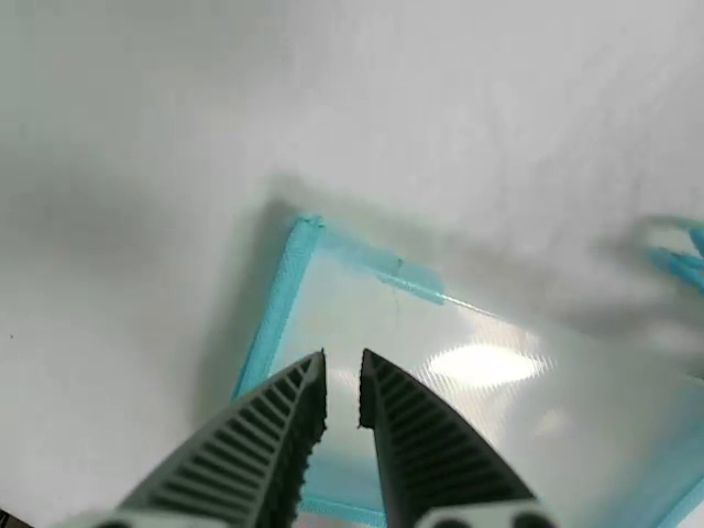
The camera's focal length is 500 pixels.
Q1. Tell me if the spot at pixel column 349, row 436 is nearer to the camera than 50 cm. Format: JSON
A1. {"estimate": true}

Q2. Can you tell how far the spot at pixel column 660, row 492 is from the camera? (in centimeters) Format: JSON
A2. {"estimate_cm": 25.4}

Q3. Based on this photo, what's the distance between the spot at pixel column 63, row 361 and the spot at pixel column 679, row 54? (in centimeters) Format: JSON
A3. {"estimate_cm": 29.7}

Q4. When you look at this picture and think about how far things are from the camera, which would you say is nearer, the spot at pixel column 193, row 20 or the spot at pixel column 63, row 361? Format: JSON
A4. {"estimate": "spot at pixel column 193, row 20"}

Q5. What's the camera depth reading for the spot at pixel column 535, row 252? (in centimeters) Format: JSON
A5. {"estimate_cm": 21.5}

Q6. Estimate how far from the lens the spot at pixel column 679, row 54 is. (in centimeters) Format: JSON
A6. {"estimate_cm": 18.8}

